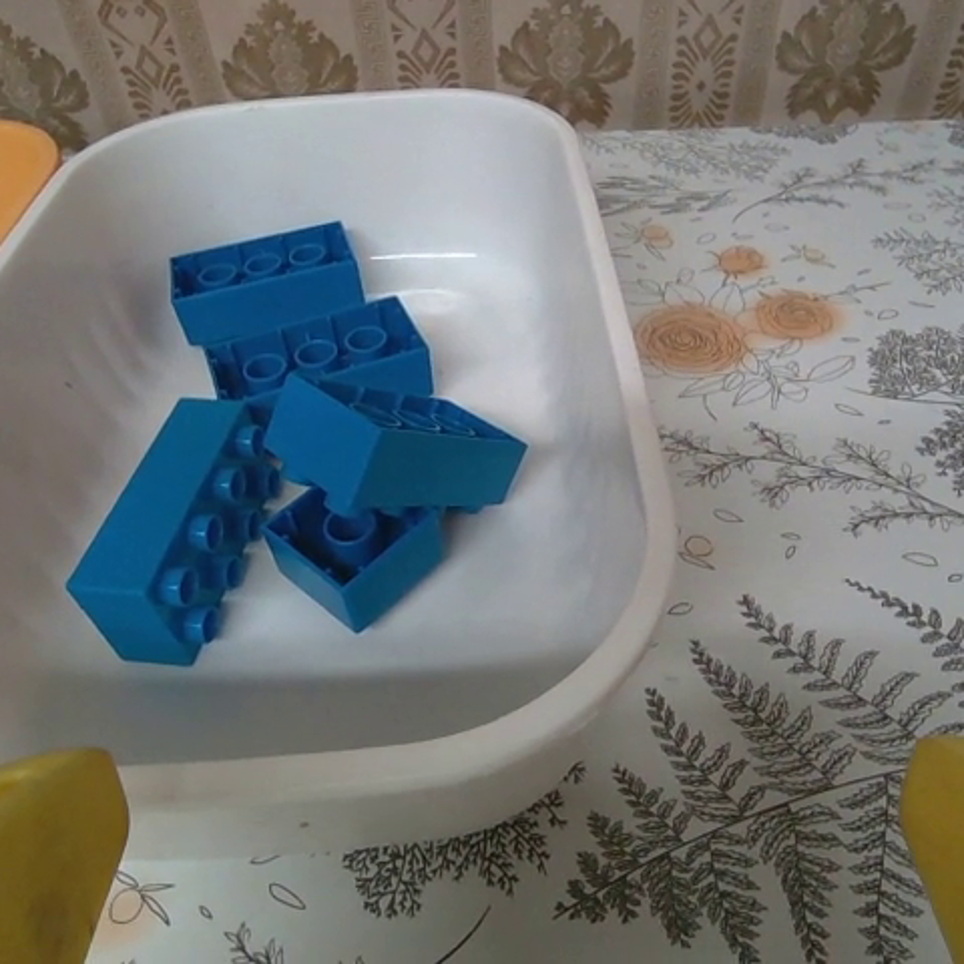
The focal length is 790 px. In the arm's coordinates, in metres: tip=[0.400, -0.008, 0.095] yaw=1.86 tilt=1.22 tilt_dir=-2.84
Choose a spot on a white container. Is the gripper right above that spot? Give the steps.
White container: at (637, 472)
Going straight down, the gripper lands at: (531, 957)
Error right in the picture ≈ 0.023 m
Error up in the picture ≈ 0.064 m
Picture right, in the arm's axes = (cos(yaw), sin(yaw)) = (cos(1.86), sin(1.86)) = (-0.285, 0.958)
Picture up, in the arm's axes = (-sin(yaw), cos(yaw)) = (-0.958, -0.285)
Move = error right × picture right + error up × picture up = 0.023 × (-0.285, 0.958) + 0.064 × (-0.958, -0.285) = (-0.068, 0.004) m
Target = tip + move = (0.400, -0.008) + (-0.068, 0.004) = (0.332, -0.004) m
Distance to move = √((-0.068)² + 0.004²) = 0.068 m
Lined up (within 0.02 m)? 0.068 ≥ 0.02, so no
